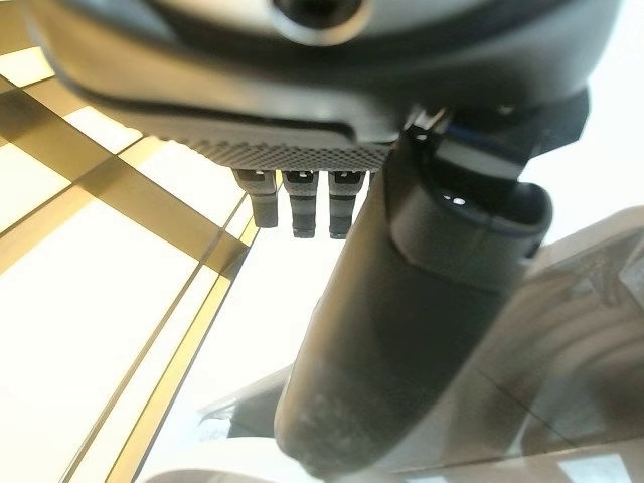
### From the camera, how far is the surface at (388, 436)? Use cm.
8.0 centimetres

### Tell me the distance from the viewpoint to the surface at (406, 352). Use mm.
66 millimetres

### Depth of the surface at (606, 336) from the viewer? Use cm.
14.8 centimetres

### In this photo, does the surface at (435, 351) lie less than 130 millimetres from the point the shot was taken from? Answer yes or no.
Yes

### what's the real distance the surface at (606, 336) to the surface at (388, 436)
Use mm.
135 millimetres

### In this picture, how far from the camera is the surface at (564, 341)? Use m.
0.163 metres

